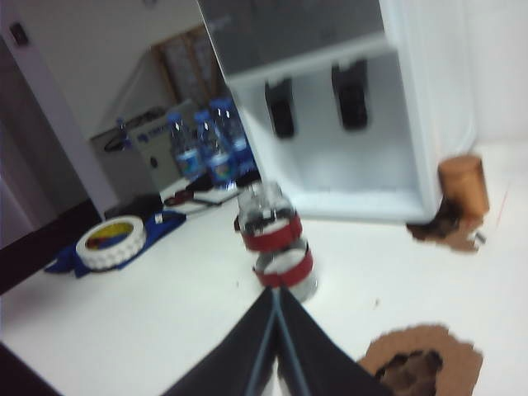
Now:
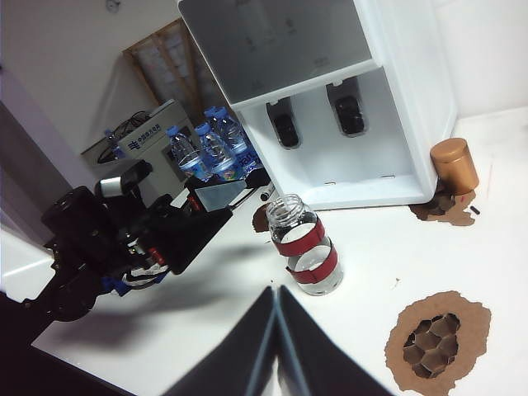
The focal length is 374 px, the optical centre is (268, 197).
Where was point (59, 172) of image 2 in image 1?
[67, 153]
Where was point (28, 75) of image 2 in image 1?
[53, 53]
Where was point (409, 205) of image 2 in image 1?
[406, 225]
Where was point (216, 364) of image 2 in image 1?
on the gripper
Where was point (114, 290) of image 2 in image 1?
[72, 271]
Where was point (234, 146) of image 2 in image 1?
[234, 143]
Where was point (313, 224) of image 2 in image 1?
[288, 220]
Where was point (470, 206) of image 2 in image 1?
[475, 234]
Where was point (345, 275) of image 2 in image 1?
[318, 289]
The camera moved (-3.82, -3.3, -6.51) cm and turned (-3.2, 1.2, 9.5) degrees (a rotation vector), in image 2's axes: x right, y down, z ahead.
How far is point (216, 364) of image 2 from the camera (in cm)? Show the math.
In image 1: it moves with the camera, so can't triangulate
Estimated depth ≈ 7.0 cm
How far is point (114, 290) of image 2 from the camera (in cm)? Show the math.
In image 1: (72, 271)
Lens distortion: small
With the camera's turn undone = (72, 271) rotated by (3.2, -1.2, -9.5) degrees = (78, 282)
Parallax in x = 78 - 114 = -36 px
Pixels from centre = 78 - 268 = -190 px
Depth = (focal length * move right - pixels from centre * move ahead) / parallax = (374 * (-3.82) - (-190) * (-6.51)) / (-36) = (-1428.68 - 1236.9) / (-36) = -2665.58 / (-36) = 74.0 cm
